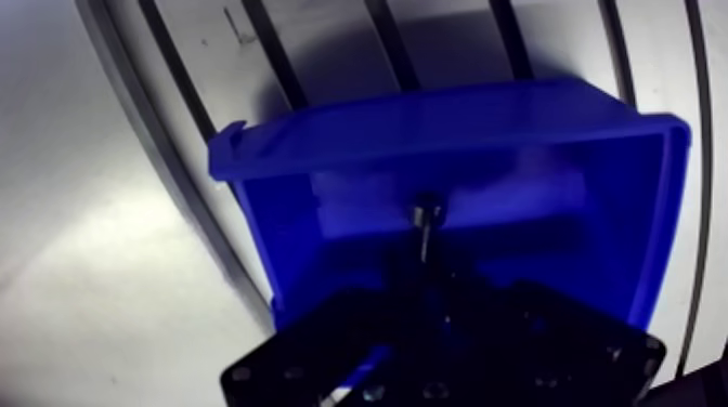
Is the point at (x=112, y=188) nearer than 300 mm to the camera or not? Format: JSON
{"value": true}
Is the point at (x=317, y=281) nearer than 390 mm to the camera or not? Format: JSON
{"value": true}
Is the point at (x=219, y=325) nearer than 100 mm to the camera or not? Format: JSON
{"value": false}
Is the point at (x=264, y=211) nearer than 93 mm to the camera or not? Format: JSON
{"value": false}
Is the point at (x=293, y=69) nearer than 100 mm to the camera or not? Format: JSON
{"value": false}
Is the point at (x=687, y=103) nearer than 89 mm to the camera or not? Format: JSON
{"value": false}
